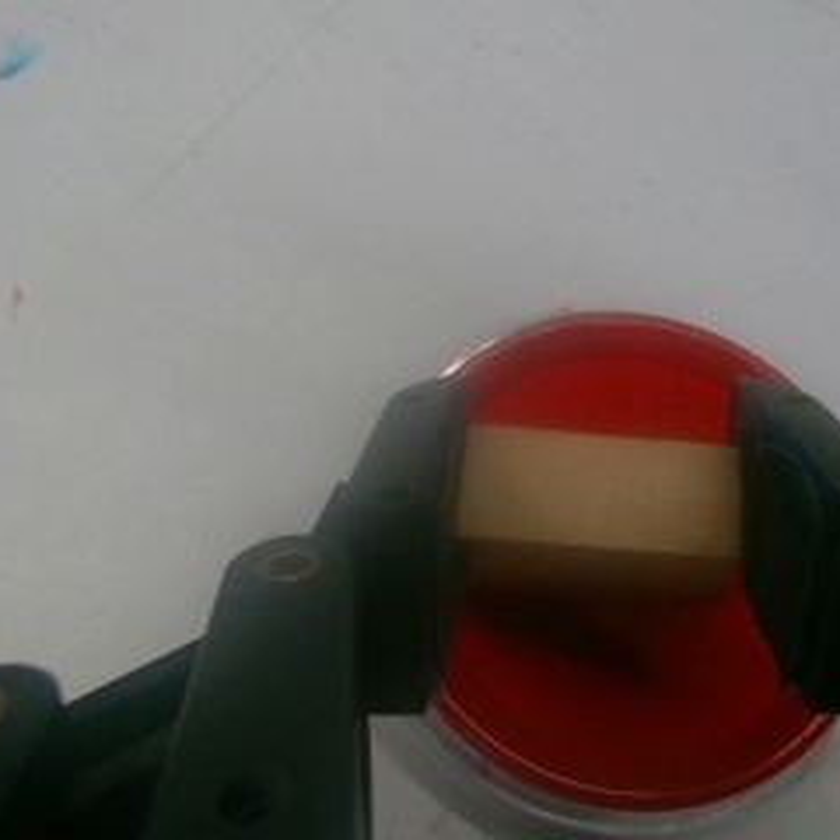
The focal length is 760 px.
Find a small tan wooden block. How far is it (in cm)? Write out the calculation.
Pixel: (596, 495)
Edges: (594, 584), (606, 434)
Size in the image = √((606 − 594)² + (584 − 434)²) = 150 px
Physical size ≈ 1.7 cm
Distance from the camera = focal length × physical size ÷ size in the image = 760 × 1.7 ÷ 150 = 8.6 cm
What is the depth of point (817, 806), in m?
0.11
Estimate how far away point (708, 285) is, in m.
0.15
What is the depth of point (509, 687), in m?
0.10
